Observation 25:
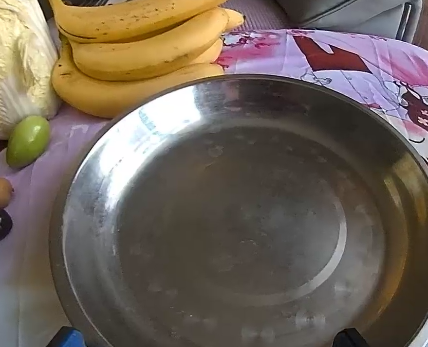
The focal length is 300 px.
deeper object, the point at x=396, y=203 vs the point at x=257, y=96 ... point at x=257, y=96
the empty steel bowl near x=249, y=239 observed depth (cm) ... 17
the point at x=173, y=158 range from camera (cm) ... 22
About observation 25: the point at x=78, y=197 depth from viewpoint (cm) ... 17
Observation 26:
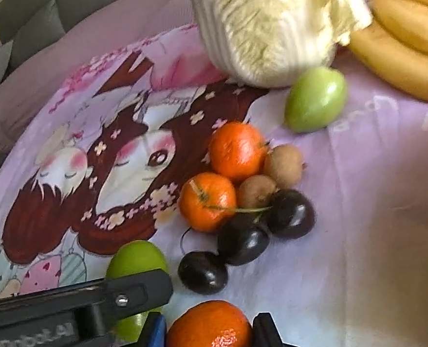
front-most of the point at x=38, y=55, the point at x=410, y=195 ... point at x=410, y=195
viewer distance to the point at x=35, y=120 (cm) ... 46
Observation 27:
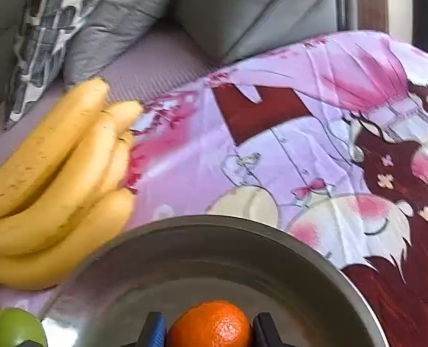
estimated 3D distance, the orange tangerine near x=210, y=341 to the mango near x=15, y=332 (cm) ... 10
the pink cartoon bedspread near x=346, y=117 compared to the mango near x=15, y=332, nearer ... mango
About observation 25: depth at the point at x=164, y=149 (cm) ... 23
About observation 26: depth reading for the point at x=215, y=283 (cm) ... 16
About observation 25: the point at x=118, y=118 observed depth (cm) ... 21
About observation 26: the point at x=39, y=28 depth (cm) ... 124
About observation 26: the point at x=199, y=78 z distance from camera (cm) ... 31
